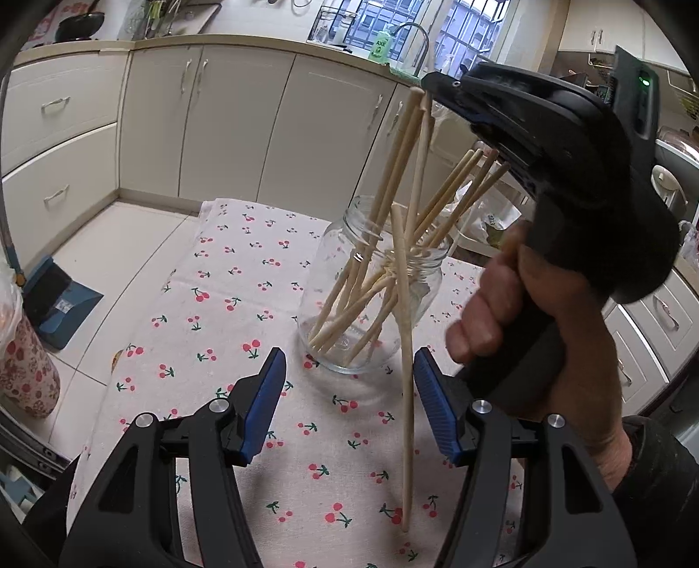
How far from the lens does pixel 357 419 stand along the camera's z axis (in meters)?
0.17

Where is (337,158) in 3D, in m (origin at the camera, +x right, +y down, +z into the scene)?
(-0.043, -0.470, 0.940)

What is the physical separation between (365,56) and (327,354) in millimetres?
1587

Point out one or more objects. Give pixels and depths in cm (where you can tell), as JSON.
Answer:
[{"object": "blue dustpan", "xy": [52, 298]}, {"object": "glass jar", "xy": [375, 301]}, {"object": "cherry-print cloth", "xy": [227, 306], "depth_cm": 21.1}]

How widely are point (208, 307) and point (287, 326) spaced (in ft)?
0.23

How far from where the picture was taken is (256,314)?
21.7cm

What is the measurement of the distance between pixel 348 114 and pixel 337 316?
912 mm

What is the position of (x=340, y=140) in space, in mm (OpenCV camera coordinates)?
(-32, -527, 894)

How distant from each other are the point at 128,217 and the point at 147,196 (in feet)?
0.48

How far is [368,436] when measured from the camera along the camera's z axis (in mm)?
166

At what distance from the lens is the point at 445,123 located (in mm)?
743

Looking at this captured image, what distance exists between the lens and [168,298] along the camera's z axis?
0.19 metres

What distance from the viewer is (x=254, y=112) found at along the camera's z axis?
798 millimetres

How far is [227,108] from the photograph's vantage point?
0.77m

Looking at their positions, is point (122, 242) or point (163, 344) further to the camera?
point (122, 242)

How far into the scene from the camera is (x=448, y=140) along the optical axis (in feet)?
2.59

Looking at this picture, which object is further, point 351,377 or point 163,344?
point 351,377

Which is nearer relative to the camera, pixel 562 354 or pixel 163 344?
pixel 562 354
